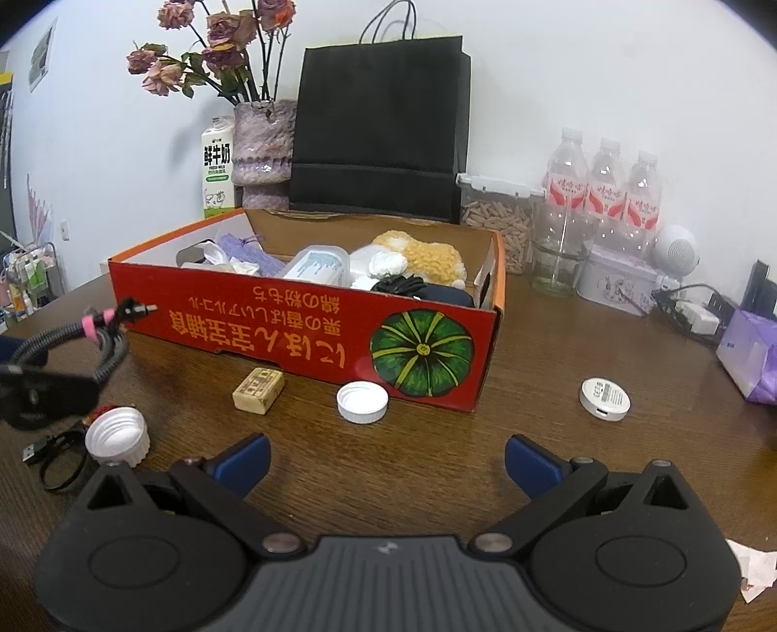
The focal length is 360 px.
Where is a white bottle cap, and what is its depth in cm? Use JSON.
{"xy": [362, 400], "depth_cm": 21.2}
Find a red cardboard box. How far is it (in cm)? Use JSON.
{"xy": [271, 330], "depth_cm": 22.8}
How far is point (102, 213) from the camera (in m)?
0.89
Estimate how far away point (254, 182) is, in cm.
51.8
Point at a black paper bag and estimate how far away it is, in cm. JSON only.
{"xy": [378, 145], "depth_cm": 44.7}
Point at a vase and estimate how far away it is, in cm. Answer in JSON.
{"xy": [264, 150], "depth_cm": 49.3}
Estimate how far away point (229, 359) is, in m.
0.26
